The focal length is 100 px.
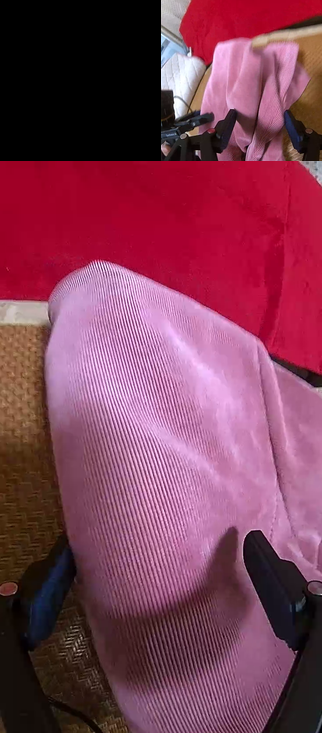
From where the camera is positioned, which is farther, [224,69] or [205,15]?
[205,15]

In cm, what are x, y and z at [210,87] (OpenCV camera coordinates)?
(-5.8, 1.3, 18.2)

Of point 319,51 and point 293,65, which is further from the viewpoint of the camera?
point 319,51

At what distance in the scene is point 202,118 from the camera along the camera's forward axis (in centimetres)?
16.5

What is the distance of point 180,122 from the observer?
0.182 metres

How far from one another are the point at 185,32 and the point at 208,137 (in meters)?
0.976

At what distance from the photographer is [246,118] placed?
0.382ft

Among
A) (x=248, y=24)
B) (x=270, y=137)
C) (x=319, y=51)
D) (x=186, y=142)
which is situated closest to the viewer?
(x=186, y=142)

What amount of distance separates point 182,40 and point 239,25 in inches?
46.89

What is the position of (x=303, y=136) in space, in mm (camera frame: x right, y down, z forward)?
(47, 45, 59)

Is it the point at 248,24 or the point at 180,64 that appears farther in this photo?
the point at 180,64

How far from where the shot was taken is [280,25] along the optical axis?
27.8 cm

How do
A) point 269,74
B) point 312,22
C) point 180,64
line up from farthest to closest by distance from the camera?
point 180,64
point 312,22
point 269,74

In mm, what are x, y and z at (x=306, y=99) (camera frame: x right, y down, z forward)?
(106, 32, 136)

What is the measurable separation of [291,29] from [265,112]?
26.6 centimetres

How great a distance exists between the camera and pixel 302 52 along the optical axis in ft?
0.602

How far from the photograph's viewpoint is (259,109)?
0.116 metres

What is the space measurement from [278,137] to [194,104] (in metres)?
0.566

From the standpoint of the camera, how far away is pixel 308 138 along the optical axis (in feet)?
0.186

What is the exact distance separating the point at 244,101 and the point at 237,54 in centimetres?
7.8

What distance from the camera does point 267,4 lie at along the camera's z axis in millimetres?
268

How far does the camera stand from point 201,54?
0.697 meters

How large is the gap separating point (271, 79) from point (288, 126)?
59 mm
